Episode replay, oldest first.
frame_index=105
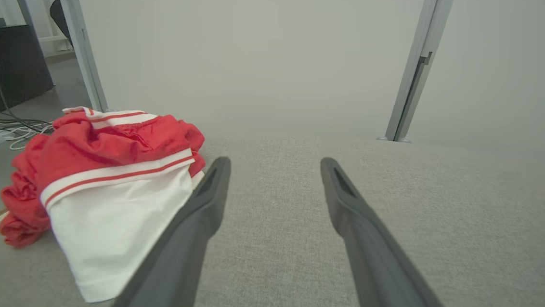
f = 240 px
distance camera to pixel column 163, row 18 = 683 mm
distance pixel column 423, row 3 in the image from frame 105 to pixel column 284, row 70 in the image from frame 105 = 391 mm
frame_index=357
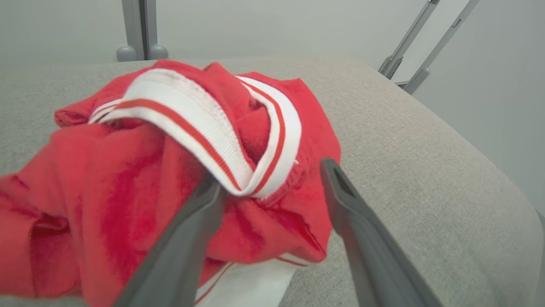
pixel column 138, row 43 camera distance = 541 mm
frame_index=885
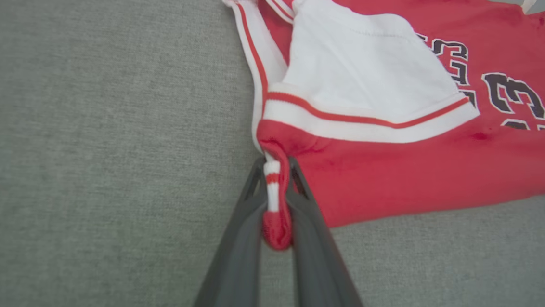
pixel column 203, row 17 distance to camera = 159 mm
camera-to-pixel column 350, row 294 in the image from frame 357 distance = 171 mm
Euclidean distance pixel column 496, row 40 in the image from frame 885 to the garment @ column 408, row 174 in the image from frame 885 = 216 mm
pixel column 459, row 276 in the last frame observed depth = 134 mm
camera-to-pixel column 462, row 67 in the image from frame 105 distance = 602 mm
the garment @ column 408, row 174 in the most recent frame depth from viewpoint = 146 mm
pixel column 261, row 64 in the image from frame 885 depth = 145 mm
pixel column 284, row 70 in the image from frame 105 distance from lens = 695 mm
